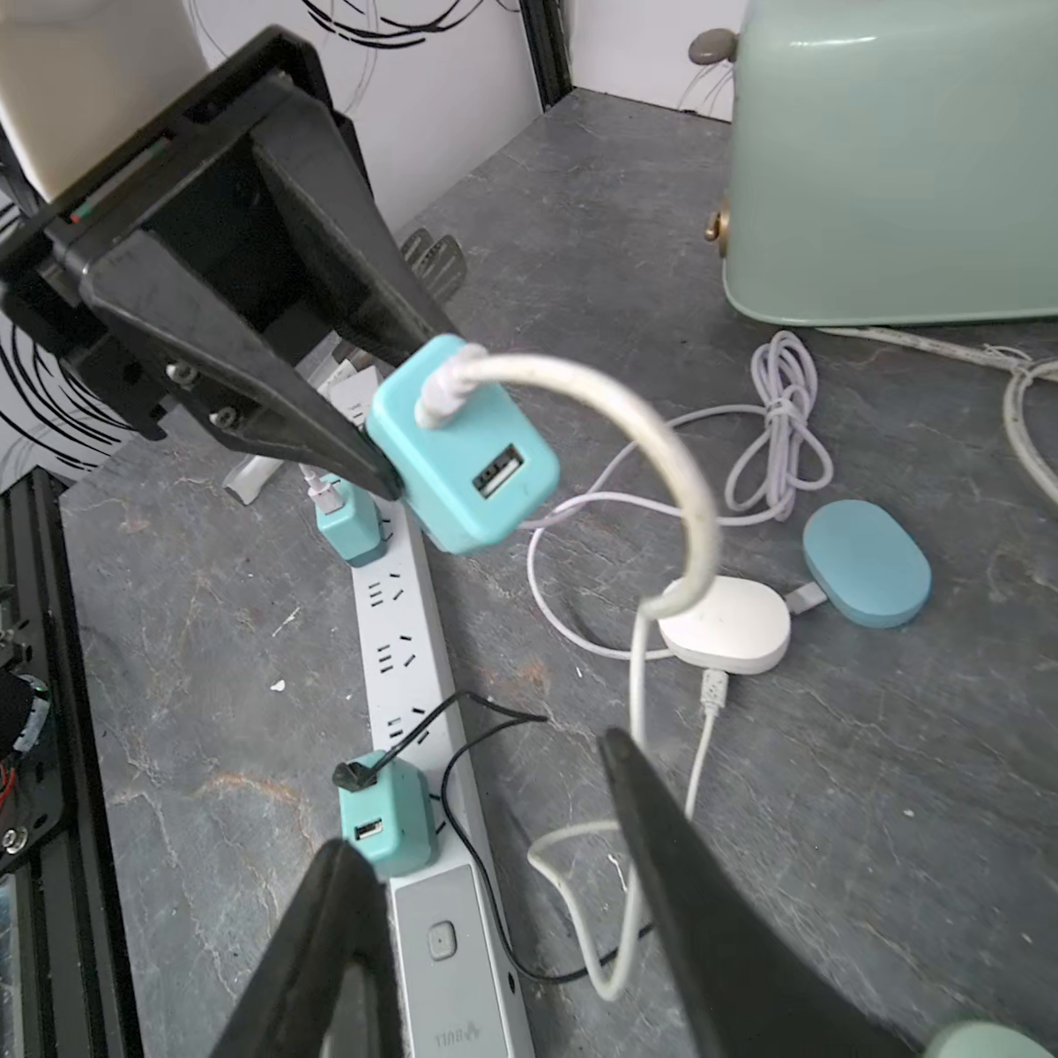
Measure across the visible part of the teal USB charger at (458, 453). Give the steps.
Physical span ≈ 4.0 cm
Edges: (394, 373), (517, 526)
Span in the image = √((517 − 394)² + (526 − 373)²) = 196 px
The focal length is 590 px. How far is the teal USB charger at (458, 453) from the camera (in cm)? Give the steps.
Distance from the camera = focal length × physical span ÷ span in the image = 590 × 4.0 ÷ 196 = 12.0 cm
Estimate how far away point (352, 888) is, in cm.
7.9
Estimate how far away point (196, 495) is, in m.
0.530
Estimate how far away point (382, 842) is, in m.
0.274
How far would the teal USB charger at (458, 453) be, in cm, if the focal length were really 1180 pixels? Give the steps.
Distance from the camera = focal length × physical span ÷ span in the image = 1180 × 4.0 ÷ 196 = 24.1 cm
